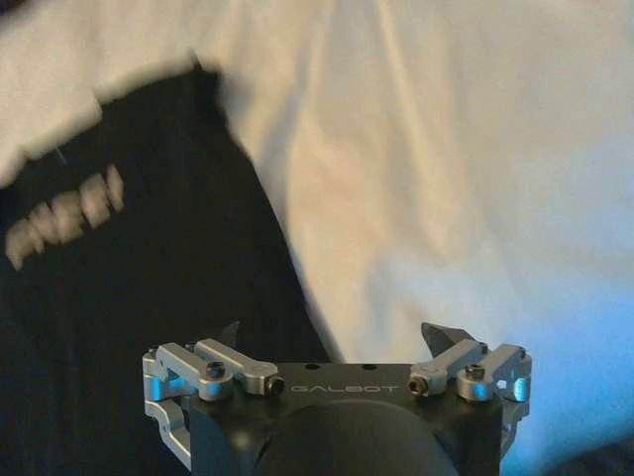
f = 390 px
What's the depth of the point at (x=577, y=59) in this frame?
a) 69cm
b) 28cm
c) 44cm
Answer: b
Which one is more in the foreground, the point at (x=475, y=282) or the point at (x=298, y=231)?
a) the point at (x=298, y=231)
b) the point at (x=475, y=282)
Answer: b
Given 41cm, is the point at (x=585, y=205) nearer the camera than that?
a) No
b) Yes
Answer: b
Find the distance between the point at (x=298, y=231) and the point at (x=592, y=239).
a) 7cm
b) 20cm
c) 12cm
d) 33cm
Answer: b
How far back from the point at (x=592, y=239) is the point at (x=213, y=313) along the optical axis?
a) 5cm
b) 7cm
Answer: b
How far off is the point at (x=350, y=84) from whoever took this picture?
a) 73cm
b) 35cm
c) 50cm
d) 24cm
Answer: b
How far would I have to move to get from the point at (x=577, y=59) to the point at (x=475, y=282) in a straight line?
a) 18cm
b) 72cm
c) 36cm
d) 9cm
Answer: a
